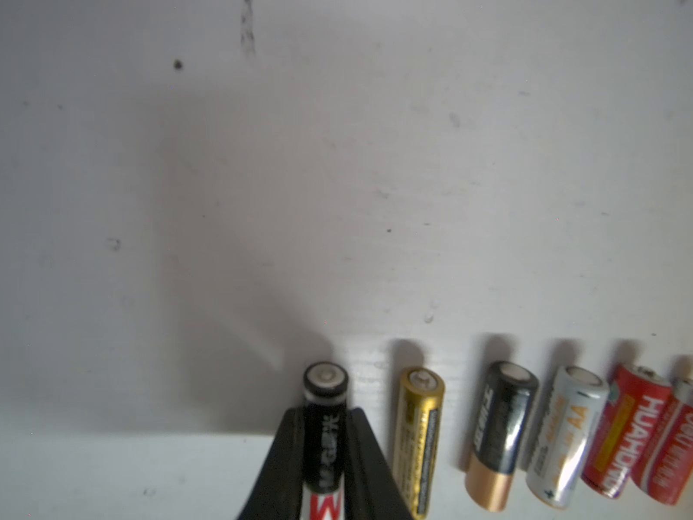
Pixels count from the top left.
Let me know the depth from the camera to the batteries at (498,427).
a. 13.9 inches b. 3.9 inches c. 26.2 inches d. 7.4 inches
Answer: b.
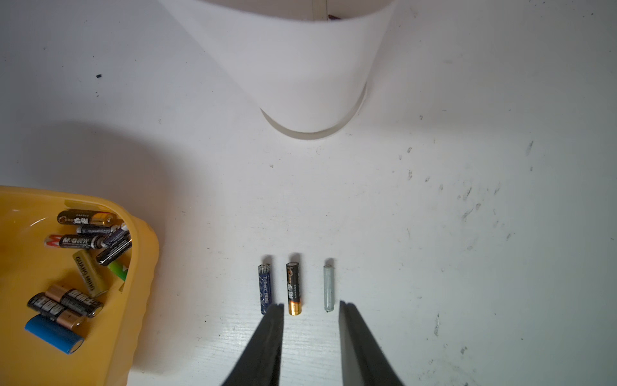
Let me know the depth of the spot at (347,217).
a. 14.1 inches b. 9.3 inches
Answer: b.
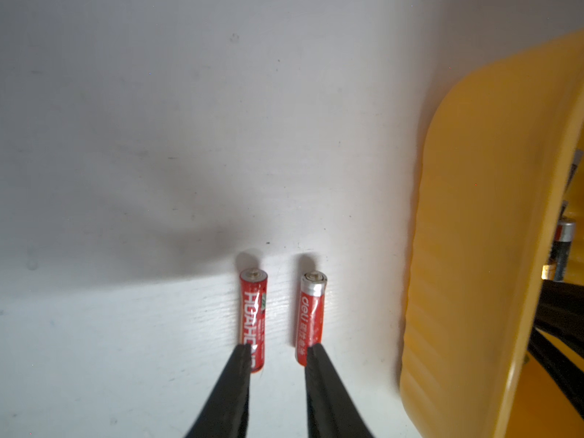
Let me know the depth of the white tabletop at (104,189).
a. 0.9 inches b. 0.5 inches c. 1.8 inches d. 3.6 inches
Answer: d.
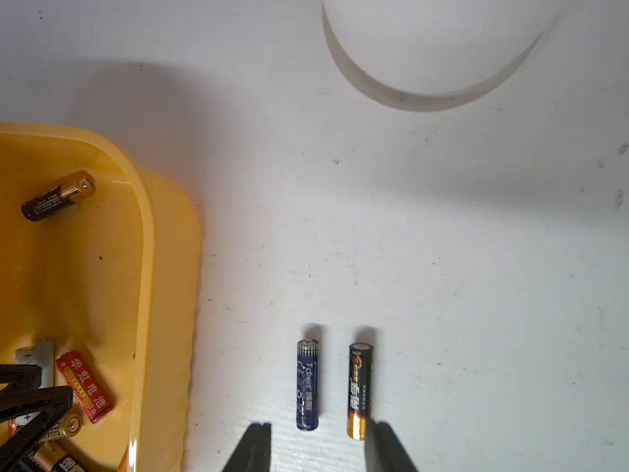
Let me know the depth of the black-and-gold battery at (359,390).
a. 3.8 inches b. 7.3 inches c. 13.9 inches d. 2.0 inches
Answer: b.
